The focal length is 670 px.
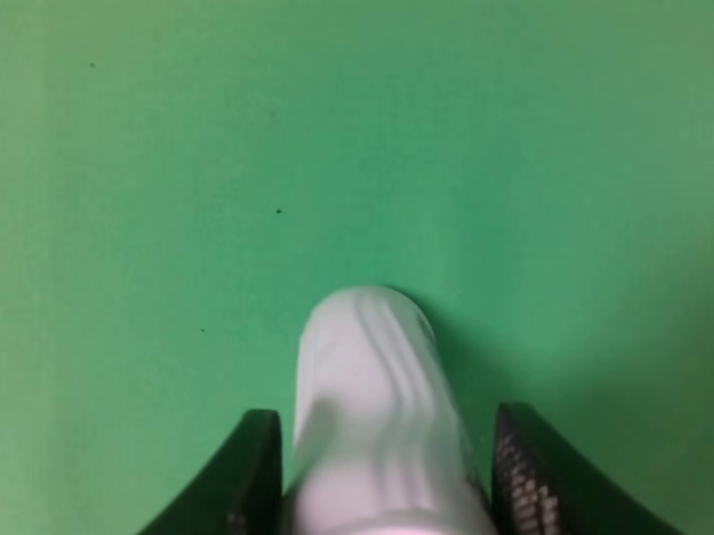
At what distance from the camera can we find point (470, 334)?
0.601 ft

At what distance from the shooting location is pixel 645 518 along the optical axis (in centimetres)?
8.0

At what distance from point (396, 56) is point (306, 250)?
54 millimetres

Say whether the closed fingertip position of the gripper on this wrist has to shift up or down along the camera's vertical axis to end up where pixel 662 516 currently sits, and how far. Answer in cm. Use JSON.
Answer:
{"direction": "down", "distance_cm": 4.0}

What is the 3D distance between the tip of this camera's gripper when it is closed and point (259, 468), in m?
0.026

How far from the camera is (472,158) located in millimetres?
174

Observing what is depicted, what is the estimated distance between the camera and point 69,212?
0.569ft

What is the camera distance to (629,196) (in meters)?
0.177

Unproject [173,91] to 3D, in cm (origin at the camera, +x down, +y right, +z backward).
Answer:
(-4.4, -4.5, -16.8)

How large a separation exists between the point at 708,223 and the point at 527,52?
2.62 inches

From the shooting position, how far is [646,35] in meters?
0.169

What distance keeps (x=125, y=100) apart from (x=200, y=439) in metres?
0.092

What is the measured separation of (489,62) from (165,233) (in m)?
0.093

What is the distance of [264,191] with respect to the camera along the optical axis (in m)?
0.174

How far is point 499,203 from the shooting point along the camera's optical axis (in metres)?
0.177

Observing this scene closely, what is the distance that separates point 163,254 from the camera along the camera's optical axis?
17.6 cm

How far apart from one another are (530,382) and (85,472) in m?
0.126

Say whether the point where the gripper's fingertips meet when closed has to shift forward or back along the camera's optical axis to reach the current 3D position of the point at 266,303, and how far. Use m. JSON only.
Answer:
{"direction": "forward", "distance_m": 0.060}

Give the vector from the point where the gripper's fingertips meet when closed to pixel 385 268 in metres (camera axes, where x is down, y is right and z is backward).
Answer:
(-0.031, 0.004, -0.059)

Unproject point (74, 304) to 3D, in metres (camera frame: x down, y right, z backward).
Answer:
(0.009, -0.074, -0.178)

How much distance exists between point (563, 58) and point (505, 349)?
77mm

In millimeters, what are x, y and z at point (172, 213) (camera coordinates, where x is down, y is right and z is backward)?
(-15, -47, -174)
